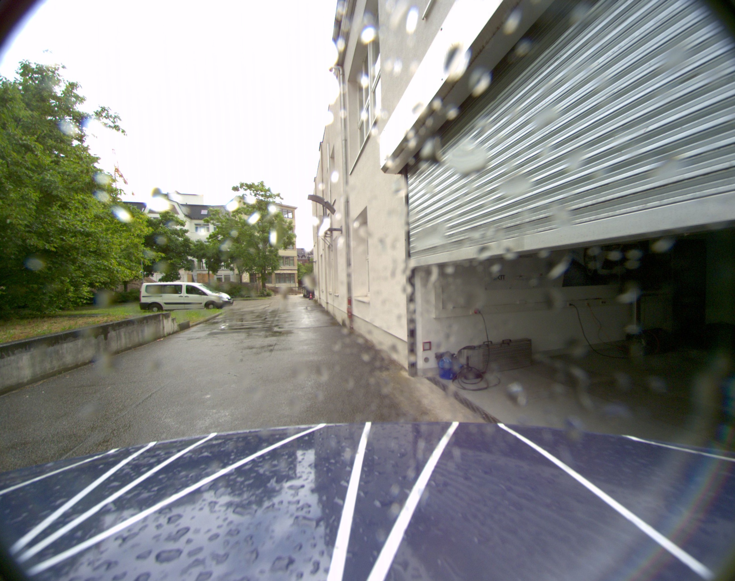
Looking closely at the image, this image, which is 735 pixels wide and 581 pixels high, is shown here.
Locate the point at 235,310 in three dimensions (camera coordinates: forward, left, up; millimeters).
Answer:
(17396, 8973, -1148)

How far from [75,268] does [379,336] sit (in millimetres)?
8877

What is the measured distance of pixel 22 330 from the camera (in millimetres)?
6060

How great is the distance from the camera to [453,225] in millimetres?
2677

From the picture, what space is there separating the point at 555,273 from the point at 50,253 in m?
11.1

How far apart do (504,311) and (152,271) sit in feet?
118

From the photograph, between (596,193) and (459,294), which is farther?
(459,294)

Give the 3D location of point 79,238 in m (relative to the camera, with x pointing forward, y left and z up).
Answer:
(6.65, 7.46, 1.42)

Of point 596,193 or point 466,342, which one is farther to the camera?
point 466,342

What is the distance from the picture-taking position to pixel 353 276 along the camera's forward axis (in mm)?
7791

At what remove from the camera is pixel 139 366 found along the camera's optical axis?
5.60 m

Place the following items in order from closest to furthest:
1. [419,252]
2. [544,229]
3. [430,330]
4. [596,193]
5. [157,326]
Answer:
[596,193] < [544,229] < [419,252] < [430,330] < [157,326]

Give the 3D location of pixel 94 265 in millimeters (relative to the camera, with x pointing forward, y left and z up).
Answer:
(9264, 9848, 990)

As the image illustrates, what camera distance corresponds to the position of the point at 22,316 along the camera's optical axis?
7570 mm

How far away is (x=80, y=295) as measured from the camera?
898 centimetres

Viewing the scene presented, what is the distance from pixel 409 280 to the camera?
148 inches

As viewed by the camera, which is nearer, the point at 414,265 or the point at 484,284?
the point at 414,265

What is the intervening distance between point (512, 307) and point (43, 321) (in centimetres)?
1268

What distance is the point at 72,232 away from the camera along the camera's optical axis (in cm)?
661

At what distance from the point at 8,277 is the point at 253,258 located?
3083 cm

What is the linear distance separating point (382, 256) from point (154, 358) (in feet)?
19.7

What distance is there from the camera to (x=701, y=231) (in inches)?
40.6

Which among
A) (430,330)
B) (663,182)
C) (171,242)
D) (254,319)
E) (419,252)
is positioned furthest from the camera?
(171,242)
